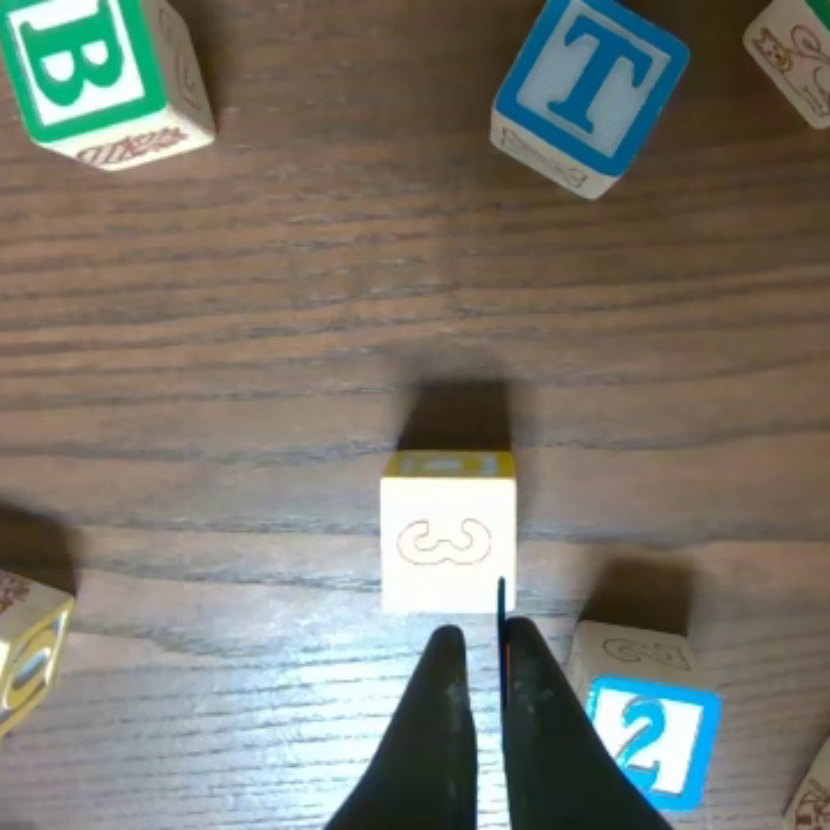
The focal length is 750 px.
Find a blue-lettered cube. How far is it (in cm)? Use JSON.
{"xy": [598, 68], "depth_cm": 14.7}
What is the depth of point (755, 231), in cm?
18.0
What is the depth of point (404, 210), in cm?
18.1
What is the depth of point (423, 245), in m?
0.182
